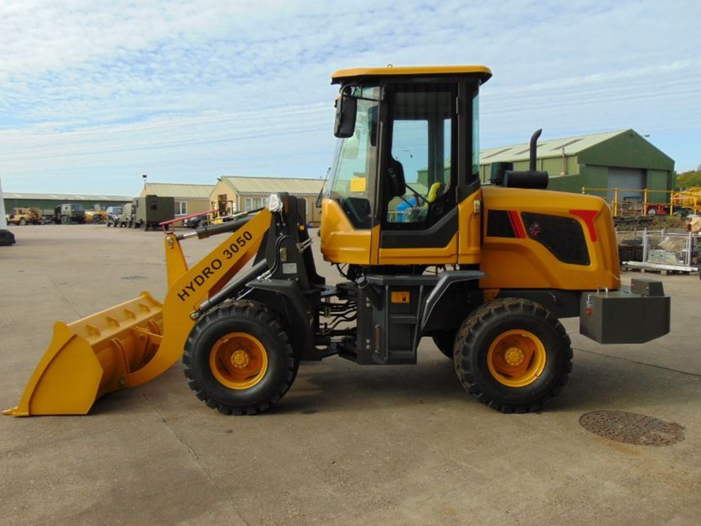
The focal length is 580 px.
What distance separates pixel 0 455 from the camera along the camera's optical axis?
166 inches

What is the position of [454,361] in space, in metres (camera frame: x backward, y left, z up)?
(-5.19, -0.94, -0.89)

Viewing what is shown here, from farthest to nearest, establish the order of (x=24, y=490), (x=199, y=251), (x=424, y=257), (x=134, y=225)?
(x=134, y=225) → (x=199, y=251) → (x=424, y=257) → (x=24, y=490)

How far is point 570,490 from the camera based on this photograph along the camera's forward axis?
3.72m

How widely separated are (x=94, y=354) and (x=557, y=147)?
43412 millimetres

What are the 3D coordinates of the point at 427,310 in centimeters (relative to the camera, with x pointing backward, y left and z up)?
(-514, -68, -43)

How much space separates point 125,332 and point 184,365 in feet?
3.43

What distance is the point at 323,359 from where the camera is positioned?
664 cm

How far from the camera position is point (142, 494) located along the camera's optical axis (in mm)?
3679

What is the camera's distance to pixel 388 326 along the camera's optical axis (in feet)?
17.1

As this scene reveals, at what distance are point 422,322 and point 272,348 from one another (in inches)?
53.2

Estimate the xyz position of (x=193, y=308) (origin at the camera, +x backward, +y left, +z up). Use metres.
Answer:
(-5.38, 1.46, -0.43)

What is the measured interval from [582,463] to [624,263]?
13401mm

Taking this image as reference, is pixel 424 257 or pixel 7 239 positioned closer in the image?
pixel 424 257

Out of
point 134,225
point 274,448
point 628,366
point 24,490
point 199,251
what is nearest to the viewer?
point 24,490

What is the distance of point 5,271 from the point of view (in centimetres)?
1598

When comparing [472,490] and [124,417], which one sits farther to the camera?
[124,417]

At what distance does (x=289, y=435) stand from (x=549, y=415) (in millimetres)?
2300

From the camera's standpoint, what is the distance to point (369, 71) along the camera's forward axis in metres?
5.00

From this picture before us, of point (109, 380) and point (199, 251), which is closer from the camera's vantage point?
point (109, 380)

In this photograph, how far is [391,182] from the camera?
5170 mm

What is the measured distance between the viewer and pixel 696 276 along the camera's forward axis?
15.0 meters

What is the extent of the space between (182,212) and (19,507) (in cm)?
6204
